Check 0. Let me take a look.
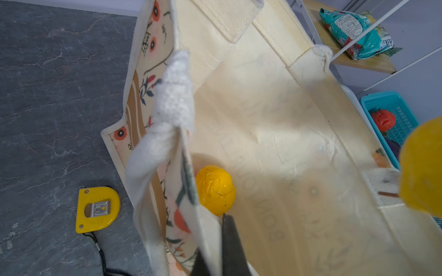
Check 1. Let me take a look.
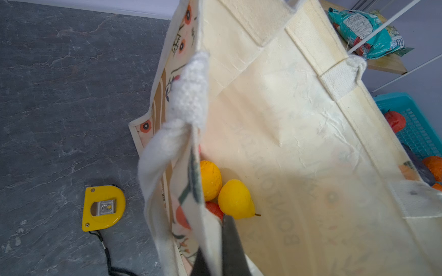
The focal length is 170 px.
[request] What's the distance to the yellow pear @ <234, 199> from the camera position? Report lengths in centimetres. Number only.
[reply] 26.9
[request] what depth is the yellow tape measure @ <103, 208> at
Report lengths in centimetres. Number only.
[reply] 25.1
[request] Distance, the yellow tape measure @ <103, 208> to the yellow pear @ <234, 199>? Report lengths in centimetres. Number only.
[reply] 19.5
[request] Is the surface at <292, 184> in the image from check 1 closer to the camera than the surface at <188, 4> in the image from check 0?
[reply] nope
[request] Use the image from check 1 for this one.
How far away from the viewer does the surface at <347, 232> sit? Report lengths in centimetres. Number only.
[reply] 21.0
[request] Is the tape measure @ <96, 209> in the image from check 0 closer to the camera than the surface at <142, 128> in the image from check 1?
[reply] yep
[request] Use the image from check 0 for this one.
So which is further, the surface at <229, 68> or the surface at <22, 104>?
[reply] surface at <22, 104>
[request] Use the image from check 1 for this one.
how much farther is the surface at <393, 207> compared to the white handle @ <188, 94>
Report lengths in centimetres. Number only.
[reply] 11.2
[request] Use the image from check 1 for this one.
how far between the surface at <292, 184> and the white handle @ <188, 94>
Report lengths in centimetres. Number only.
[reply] 25.6
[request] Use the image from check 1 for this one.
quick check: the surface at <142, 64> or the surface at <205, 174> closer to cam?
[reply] surface at <205, 174>
